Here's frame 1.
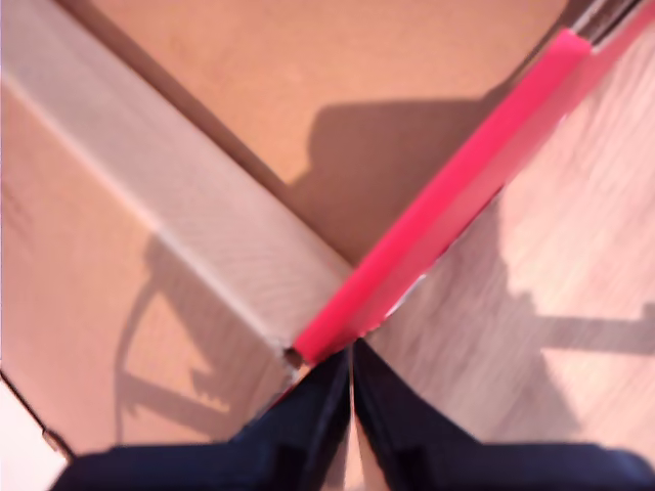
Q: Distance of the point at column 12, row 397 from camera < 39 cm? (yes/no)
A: yes
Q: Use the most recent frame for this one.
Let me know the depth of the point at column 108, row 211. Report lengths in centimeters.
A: 11.9
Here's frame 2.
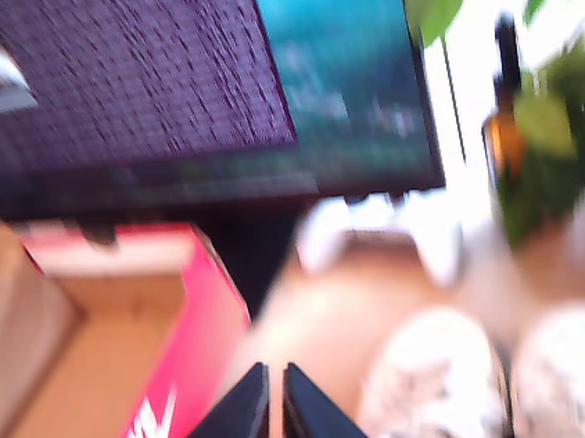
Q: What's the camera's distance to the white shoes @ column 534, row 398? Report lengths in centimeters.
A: 41.2
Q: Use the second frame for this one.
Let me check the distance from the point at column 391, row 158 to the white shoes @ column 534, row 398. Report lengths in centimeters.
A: 19.0
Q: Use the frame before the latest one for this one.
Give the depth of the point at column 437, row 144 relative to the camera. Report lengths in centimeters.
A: 20.0
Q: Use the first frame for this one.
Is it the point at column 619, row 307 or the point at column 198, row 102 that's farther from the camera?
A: point at column 198, row 102
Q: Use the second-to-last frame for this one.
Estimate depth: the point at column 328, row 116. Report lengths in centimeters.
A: 21.6
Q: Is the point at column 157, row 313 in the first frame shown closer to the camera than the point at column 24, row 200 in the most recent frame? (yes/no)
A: yes
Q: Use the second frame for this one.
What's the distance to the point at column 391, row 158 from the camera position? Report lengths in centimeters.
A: 46.9
